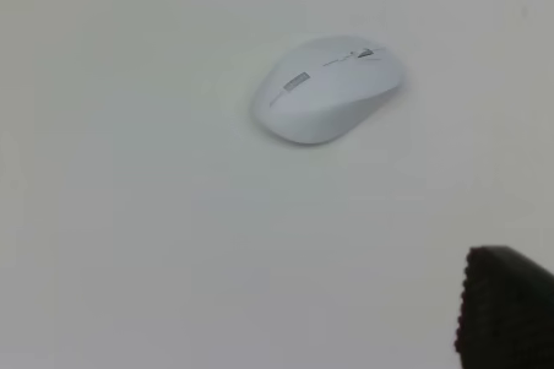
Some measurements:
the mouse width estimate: 6.4 cm
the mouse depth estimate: 45.2 cm
